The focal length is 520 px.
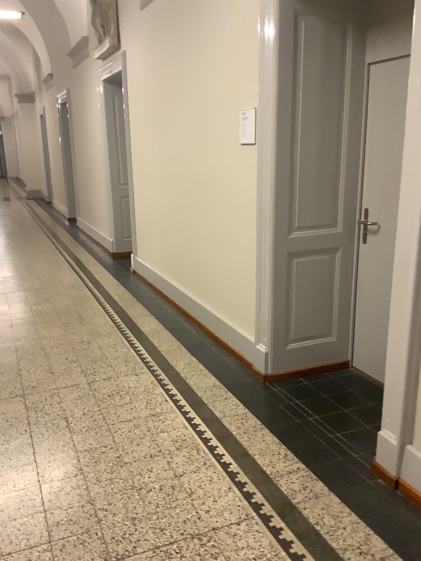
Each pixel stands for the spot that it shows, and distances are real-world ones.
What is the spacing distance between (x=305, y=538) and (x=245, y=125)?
2443 mm

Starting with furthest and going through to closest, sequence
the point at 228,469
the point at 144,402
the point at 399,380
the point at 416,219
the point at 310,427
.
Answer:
the point at 144,402, the point at 310,427, the point at 228,469, the point at 399,380, the point at 416,219

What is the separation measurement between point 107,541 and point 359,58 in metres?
2.88

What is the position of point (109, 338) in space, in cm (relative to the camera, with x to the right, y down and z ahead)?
(-81, 47, 423)

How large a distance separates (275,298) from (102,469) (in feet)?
4.83

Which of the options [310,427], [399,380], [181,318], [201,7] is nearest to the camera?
[399,380]

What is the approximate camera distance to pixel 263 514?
2203 mm

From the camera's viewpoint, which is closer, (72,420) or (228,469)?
(228,469)

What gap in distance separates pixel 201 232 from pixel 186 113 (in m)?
1.00

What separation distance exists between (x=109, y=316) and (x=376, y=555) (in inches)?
128

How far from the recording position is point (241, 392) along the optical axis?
3.31 metres

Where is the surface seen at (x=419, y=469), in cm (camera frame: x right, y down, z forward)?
(88, 80, 222)

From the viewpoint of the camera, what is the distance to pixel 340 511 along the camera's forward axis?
2.21 meters

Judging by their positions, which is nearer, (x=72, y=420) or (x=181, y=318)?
(x=72, y=420)

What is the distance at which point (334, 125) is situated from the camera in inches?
127

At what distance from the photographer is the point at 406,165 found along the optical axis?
2.09 m

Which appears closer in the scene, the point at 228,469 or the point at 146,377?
the point at 228,469

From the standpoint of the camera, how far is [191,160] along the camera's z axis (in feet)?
14.5

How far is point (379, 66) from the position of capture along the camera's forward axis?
3.09m

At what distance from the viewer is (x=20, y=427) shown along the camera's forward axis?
2.91 metres

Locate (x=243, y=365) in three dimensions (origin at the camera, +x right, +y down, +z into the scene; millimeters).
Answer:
(232, 601, 3698)

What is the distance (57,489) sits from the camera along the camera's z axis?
2380mm

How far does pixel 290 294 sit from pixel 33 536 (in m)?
2.02
